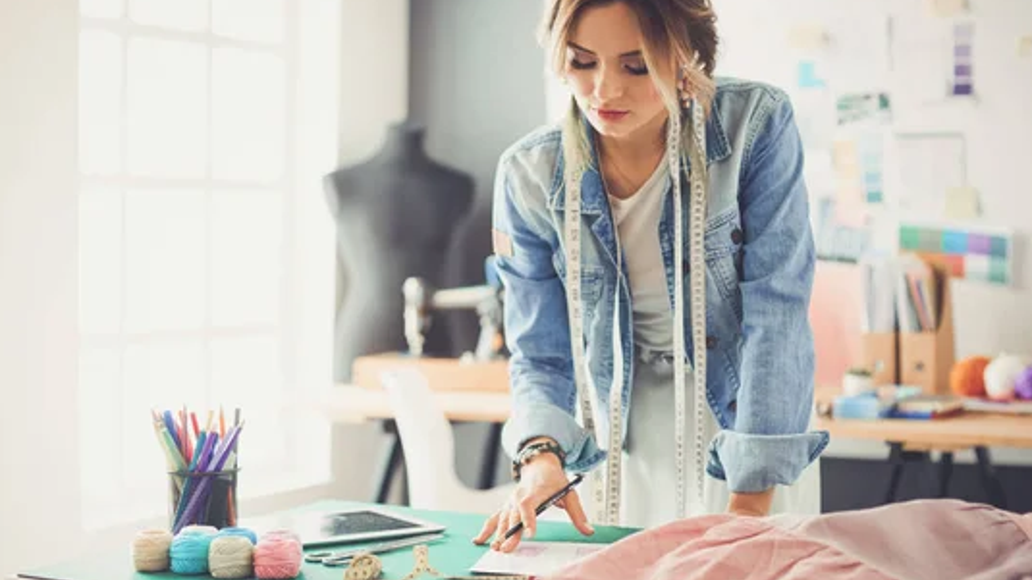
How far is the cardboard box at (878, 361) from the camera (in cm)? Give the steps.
Opposite edges: (879, 332), (879, 385)
Real size ≈ 17.1 cm
Apparent size = 385 - 332 = 53 px
Focal length ≈ 1300 px
Depth = focal length * real size / apparent size = 1300 * 17.1 / 53 = 419.4 cm
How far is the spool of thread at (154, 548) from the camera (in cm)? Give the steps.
Opposite edges: (152, 529), (152, 573)
Real size ≈ 6.0 cm
Apparent size = 573 - 529 = 44 px
Depth = focal length * real size / apparent size = 1300 * 6.0 / 44 = 177.3 cm
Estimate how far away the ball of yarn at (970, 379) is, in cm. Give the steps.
Opposite edges: (970, 355), (970, 397)
Real size ≈ 13.1 cm
Apparent size = 397 - 355 = 42 px
Depth = focal length * real size / apparent size = 1300 * 13.1 / 42 = 405.5 cm
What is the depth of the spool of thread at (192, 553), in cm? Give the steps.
Opposite edges: (193, 526), (193, 575)
Real size ≈ 6.6 cm
Apparent size = 575 - 526 = 49 px
Depth = focal length * real size / apparent size = 1300 * 6.6 / 49 = 175.1 cm
